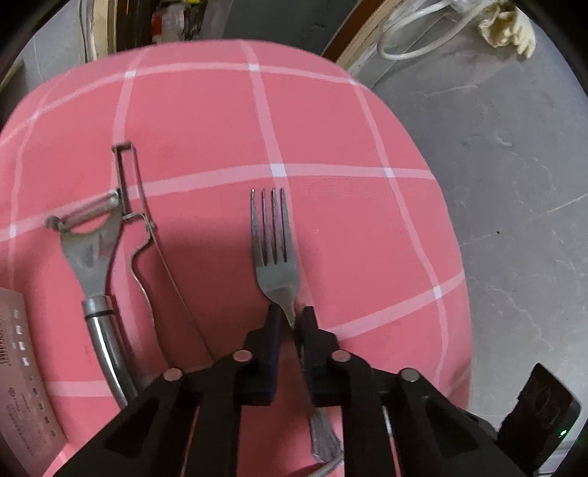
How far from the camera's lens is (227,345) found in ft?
0.354

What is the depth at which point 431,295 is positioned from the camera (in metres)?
0.151

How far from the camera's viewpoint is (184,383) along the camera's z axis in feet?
0.205

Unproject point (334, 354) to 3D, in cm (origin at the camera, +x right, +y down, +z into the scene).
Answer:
(1.6, 3.6, 7.7)

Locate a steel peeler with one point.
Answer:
[93, 271]

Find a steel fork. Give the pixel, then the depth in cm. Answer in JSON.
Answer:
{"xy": [273, 252], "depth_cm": 12.4}

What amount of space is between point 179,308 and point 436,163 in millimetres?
664

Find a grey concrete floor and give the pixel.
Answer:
[515, 183]

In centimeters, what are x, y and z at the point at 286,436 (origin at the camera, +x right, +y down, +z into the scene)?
(-0.3, 10.6, 10.2)

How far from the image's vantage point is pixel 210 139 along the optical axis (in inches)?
4.76

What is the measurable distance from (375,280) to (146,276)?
0.136m

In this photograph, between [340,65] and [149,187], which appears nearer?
[149,187]

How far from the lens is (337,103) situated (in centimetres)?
16.2

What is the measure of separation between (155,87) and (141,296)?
0.144m

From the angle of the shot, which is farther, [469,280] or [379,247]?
[469,280]

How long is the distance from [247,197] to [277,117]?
69mm

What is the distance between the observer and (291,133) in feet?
0.465

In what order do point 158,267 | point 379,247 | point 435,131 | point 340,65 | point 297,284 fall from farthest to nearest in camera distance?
point 340,65
point 435,131
point 379,247
point 297,284
point 158,267

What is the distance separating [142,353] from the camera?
9.0 cm

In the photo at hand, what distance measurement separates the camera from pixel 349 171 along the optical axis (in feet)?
0.507

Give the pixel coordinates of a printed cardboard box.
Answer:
[22,385]

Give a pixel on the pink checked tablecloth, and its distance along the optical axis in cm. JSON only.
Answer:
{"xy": [330, 128], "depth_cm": 15.5}

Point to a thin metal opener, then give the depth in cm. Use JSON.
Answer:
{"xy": [149, 227], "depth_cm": 10.3}
